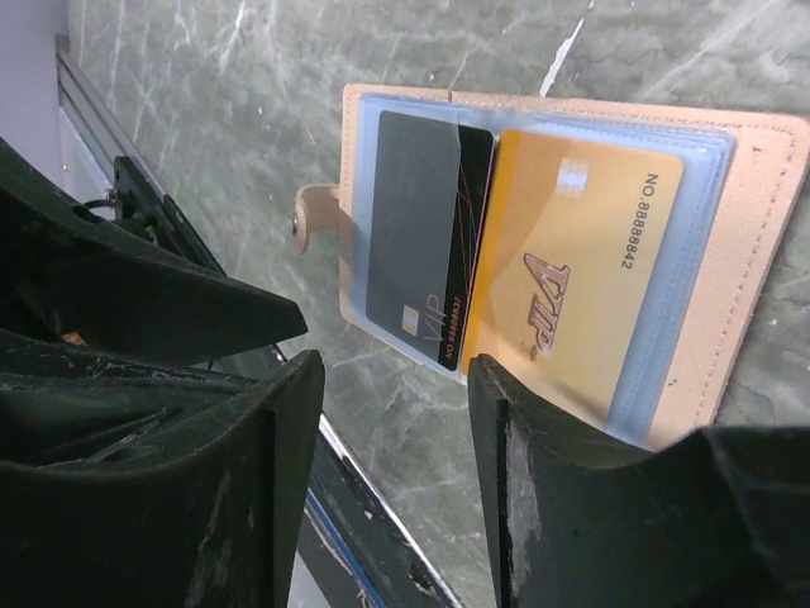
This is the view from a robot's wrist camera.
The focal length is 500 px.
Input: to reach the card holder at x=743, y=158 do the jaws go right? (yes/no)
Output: Yes.
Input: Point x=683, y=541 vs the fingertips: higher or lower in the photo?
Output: Lower.
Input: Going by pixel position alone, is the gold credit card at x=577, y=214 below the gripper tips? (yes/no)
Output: No.
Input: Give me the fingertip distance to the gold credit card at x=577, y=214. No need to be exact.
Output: 6cm.
